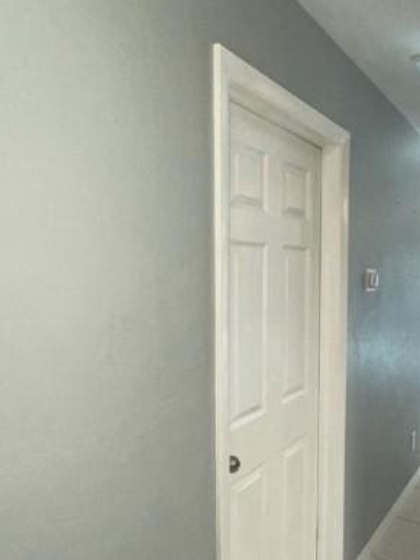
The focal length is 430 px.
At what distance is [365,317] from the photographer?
213 centimetres

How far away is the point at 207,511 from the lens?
1.21 metres

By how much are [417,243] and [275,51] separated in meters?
1.95

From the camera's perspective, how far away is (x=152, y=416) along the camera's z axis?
1.05 metres

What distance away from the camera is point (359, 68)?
1989 millimetres

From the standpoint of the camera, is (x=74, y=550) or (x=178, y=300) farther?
(x=178, y=300)

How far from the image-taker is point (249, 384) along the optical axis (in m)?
1.51

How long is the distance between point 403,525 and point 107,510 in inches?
91.6

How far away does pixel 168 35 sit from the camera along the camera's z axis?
108cm

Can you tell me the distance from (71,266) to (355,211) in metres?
1.47

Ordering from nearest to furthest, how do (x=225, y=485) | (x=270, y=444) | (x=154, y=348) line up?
(x=154, y=348) < (x=225, y=485) < (x=270, y=444)

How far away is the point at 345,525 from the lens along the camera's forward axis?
1994mm

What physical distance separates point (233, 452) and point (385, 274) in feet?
4.74

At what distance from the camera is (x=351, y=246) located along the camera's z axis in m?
1.94

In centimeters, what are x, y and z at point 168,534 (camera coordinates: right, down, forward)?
(-10, 65, 110)

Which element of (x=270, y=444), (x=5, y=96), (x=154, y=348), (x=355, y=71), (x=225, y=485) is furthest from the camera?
(x=355, y=71)

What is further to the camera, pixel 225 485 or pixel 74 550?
pixel 225 485

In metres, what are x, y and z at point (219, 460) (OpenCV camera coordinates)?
(0.04, 0.52, 1.23)

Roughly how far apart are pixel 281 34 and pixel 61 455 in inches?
55.3

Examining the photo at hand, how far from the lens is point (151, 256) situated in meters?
1.05

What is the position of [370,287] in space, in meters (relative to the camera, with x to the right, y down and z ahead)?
(0.84, 0.04, 2.13)

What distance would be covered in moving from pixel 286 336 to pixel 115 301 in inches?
35.1
